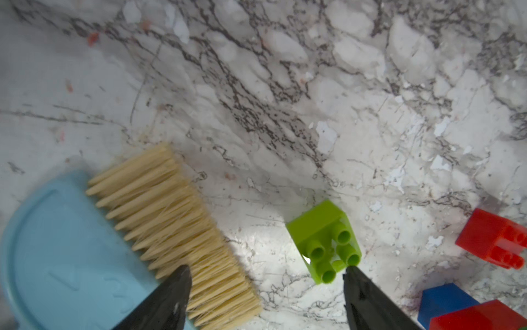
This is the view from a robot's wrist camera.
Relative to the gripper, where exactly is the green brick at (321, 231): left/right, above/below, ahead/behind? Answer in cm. right by 2.9 centimetres, up by 1.6 centimetres and forward by 1.1 centimetres
